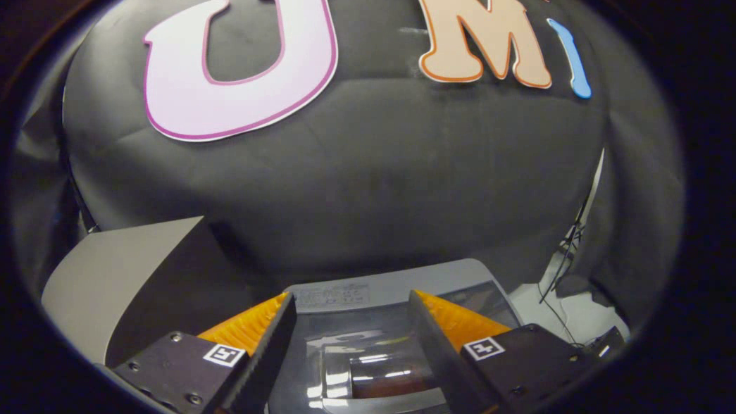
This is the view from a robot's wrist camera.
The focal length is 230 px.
[request] If you stretched a string from the spot at pixel (243, 346) straight to the spot at pixel (226, 329), how long would it be? (in m) No need to be exact.
[reply] Roughly 0.02 metres in a straight line.
[request] please estimate depth for the spot at pixel (450, 350)
(in m) No need to be exact.
[reply] About 0.08 metres from the camera.
[request] How much distance lies between the spot at pixel (260, 351) and the spot at pixel (450, 350), point to point? (in m) No need to be exact.
[reply] About 0.08 metres apart.
[request] Could you estimate how far the spot at pixel (444, 353) is from the camera? (in m) No need to be exact.
[reply] Approximately 0.08 metres.
[request] How far away from the viewer does the spot at pixel (226, 329) sit? (in m) No need to be exact.
[reply] About 0.09 metres from the camera.
[request] How far does the spot at pixel (260, 351) lie from the point of view of this shot? (in m) No need to be exact.
[reply] About 0.07 metres from the camera.
[request] Verify: the spot at pixel (448, 316) has smaller depth from the camera than the spot at pixel (234, 334). Reply YES or NO.
[reply] NO
